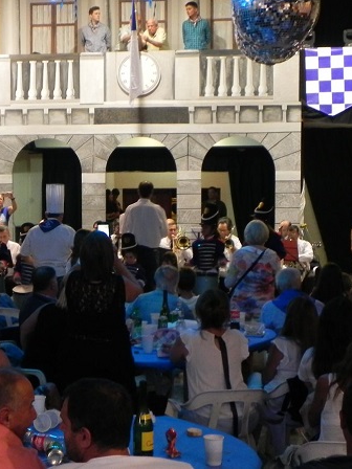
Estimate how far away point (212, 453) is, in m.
3.55
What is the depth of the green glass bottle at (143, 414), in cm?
360.2
